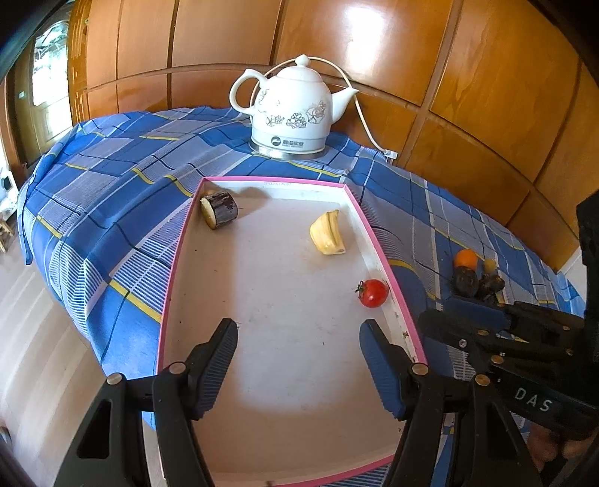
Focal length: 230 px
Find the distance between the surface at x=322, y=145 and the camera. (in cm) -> The surface at x=322, y=145 appears at a camera distance of 40.1 centimetres.
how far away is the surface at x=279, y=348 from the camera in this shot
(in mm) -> Looking through the camera, the surface at x=279, y=348 is about 168 millimetres away.
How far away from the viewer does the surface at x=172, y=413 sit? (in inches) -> The camera is separated from the surface at x=172, y=413 by 1.9 inches.
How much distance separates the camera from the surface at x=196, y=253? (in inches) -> The distance between the lens and the surface at x=196, y=253 is 8.4 inches.
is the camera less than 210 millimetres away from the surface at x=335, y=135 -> no
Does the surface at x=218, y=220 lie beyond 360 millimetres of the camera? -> no
